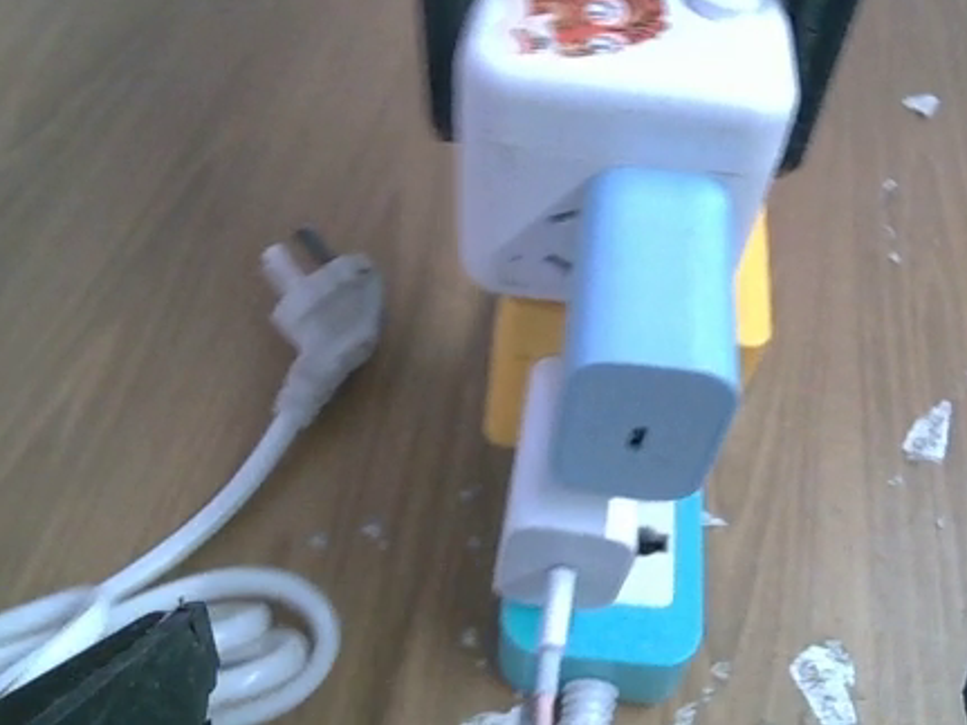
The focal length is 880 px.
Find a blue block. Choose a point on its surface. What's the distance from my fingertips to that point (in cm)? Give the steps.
Where the fingertips would meet: at (586, 664), depth ≈ 9.5 cm
Blue block: at (651, 396), depth ≈ 13.2 cm
Ahead = object depth − fingertip depth = 13.2 − 9.5 = 3.7 cm
Right of the fingertips ≈ 1.0 cm
Down from the fingertips ≈ -2.7 cm
Distance = √(ahead² + right² + down²) = √(3.7² + 1.0² + (-2.7)²) = 4.7 cm
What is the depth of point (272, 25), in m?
0.377
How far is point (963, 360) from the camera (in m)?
0.313
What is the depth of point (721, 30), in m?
0.149
